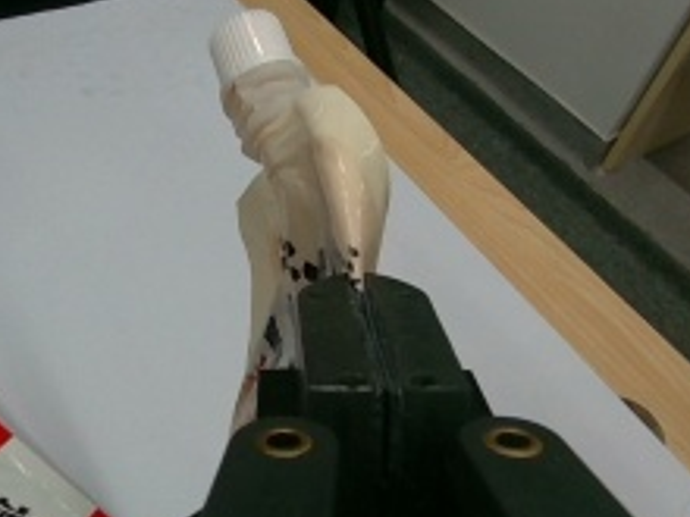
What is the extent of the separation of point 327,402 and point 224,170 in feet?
1.440

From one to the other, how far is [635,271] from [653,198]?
23.4 cm

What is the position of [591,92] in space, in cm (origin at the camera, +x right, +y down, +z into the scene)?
(53.7, -36.4, 155.4)

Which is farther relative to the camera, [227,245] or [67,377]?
[227,245]

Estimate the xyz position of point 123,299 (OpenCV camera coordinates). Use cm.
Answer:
(-13.7, 2.5, 41.2)

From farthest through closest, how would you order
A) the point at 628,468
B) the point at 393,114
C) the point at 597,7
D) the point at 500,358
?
the point at 597,7 → the point at 393,114 → the point at 500,358 → the point at 628,468

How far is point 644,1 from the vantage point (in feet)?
4.567

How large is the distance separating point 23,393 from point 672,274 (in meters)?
1.376

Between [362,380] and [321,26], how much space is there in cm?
65.3

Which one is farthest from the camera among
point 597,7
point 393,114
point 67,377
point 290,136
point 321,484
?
point 597,7

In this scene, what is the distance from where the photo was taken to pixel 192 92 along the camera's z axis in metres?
0.553

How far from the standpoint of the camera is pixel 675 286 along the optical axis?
142.3 centimetres

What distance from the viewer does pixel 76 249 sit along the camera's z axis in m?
0.430

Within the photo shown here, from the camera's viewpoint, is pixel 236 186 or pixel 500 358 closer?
pixel 500 358

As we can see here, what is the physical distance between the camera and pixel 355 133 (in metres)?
0.137

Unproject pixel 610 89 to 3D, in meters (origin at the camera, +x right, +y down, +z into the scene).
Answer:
(0.564, -0.362, 1.518)

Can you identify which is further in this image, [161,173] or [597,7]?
[597,7]

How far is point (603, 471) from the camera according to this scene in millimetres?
398

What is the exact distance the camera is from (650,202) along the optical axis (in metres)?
1.560

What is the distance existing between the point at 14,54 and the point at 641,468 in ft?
1.800

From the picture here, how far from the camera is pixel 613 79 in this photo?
1.505 meters

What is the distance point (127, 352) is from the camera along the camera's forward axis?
1.272 ft

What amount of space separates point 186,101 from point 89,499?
1.077 ft
